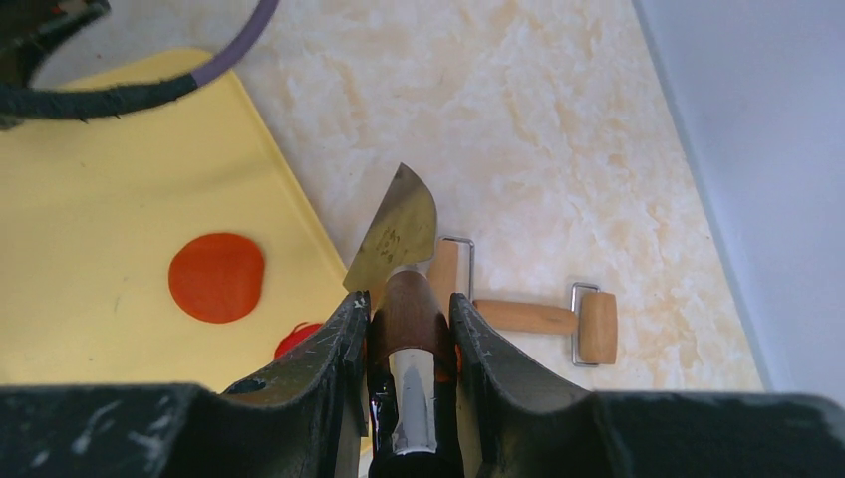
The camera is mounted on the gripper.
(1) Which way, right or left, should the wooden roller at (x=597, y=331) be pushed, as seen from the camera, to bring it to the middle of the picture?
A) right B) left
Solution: B
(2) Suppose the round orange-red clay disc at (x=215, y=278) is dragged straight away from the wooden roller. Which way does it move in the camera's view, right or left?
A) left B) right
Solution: A
